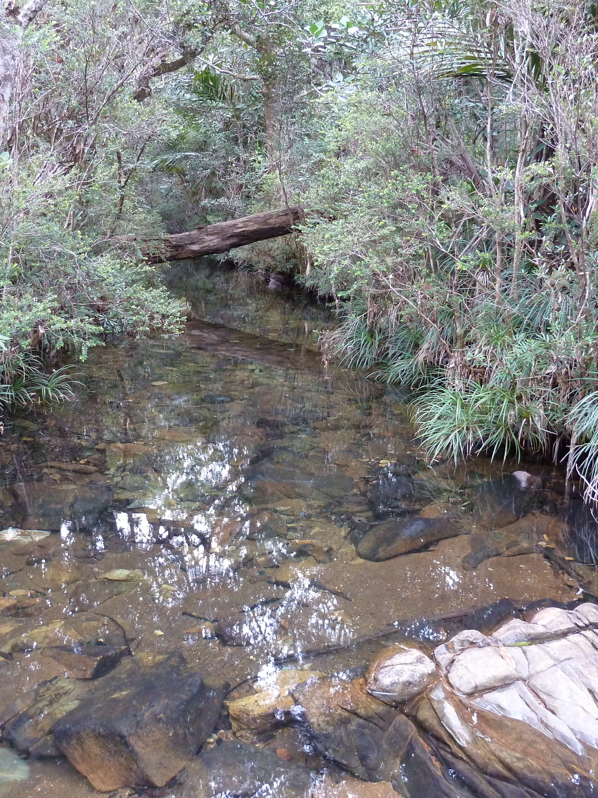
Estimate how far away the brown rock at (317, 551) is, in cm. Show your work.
Endpoints: (295, 540), (334, 557)
Real span ≈ 32.4 cm
Span in pixels = √((334 − 295)² + (557 − 540)²) = 43 px
Focal length ≈ 620 px
Distance from the camera = focal length × real span / span in pixels = 620 × 32.4 / 43 = 467.2 cm
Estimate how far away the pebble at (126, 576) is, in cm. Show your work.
Endpoints: (102, 575), (144, 575)
Real span ≈ 30.1 cm
Span in pixels = 144 − 102 = 42 px
Distance from the camera = focal length × real span / span in pixels = 620 × 30.1 / 42 = 444.3 cm
